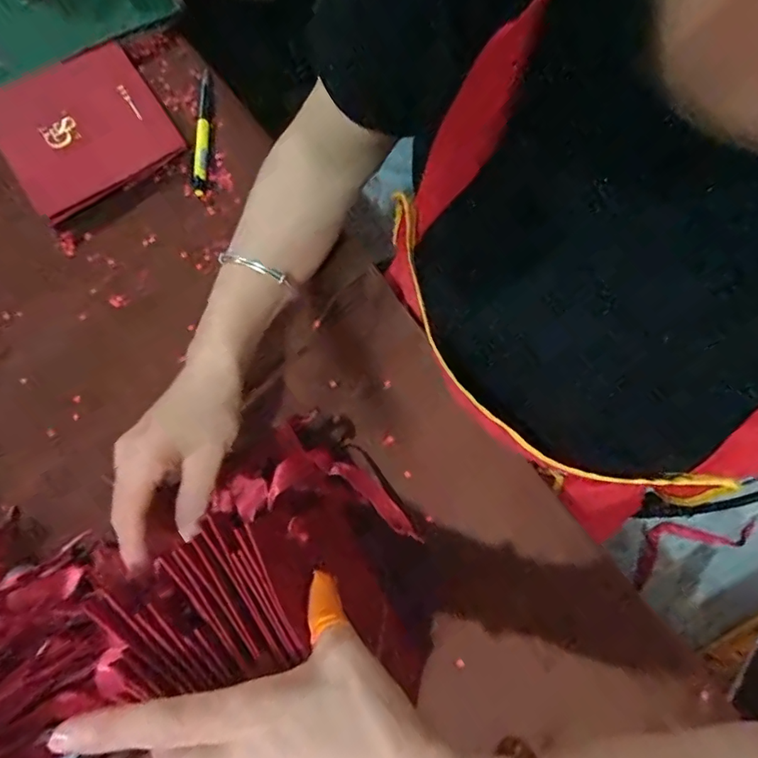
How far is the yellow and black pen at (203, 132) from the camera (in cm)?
45.6
